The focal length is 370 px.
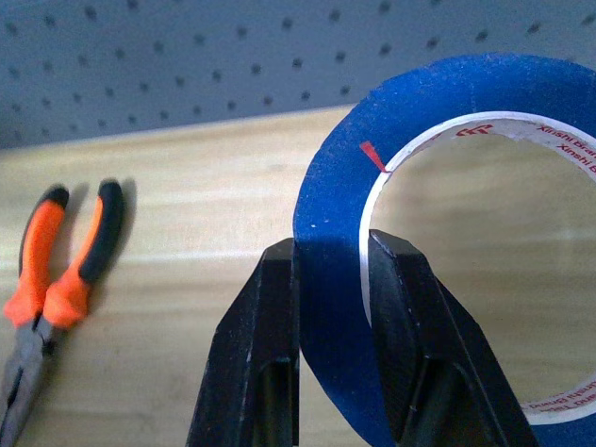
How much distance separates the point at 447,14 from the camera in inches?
7.59

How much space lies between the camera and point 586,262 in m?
0.156

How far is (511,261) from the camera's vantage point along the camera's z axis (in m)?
0.163

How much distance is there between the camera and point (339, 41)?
0.691 feet

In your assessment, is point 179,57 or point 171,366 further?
point 179,57

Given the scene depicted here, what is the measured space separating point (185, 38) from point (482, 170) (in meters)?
0.180

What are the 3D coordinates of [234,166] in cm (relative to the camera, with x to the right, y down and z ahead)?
(-3.9, -3.5, 22.6)

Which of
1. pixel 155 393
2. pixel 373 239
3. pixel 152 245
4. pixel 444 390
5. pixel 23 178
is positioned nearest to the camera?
pixel 444 390

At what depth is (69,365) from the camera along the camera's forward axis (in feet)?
0.607

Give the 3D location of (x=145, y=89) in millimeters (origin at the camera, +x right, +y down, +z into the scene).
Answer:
(-102, -90, 247)

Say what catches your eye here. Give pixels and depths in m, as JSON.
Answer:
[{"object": "blue tape", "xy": [450, 235], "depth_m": 0.173}]

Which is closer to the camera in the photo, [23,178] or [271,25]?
[271,25]

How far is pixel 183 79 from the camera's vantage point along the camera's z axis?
0.239 metres

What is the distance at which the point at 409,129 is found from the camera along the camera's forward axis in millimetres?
107

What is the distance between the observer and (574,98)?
105mm

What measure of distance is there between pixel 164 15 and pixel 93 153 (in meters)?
0.108

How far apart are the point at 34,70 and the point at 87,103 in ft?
0.112

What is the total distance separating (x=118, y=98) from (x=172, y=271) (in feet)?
0.444
